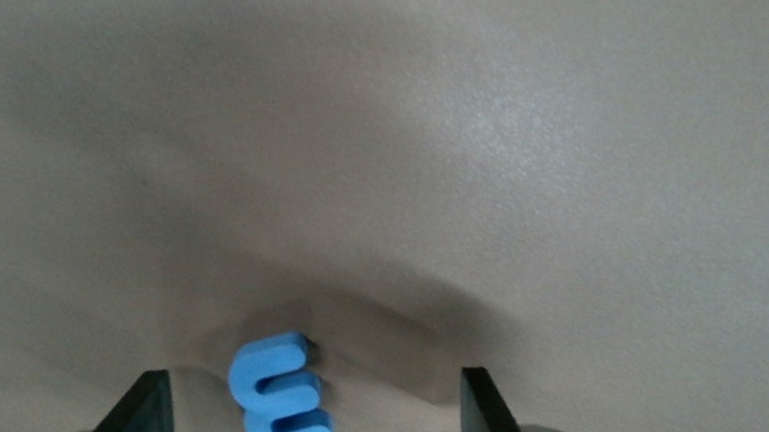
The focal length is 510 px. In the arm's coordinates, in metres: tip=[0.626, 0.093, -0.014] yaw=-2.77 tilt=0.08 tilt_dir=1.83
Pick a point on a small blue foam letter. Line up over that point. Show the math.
Small blue foam letter: at (281, 399)
Going straight down, the gripper lands at: (317, 378)
Error right in the picture ≈ -0.009 m
Error up in the picture ≈ 0.005 m, ignoring height (the point only appears below the landing spot because of the viewpoint)
Picture right, in the arm's axes = (cos(yaw), sin(yaw)) = (cos(-2.77), sin(-2.77)) = (-0.932, -0.363)
Picture up, in the arm's axes = (-sin(yaw), cos(yaw)) = (0.363, -0.932)
Move = error right × picture right + error up × picture up = -0.009 × (-0.932, -0.363) + 0.005 × (0.363, -0.932) = (0.010, -0.001) m
New position = tip + move = (0.626, 0.093) + (0.010, -0.001) = (0.636, 0.092) m
Length of the move = √(0.010² + (-0.001)²) = 0.010 m
Lined up already (within 0.02 m)? 0.010 < 0.02, so yes
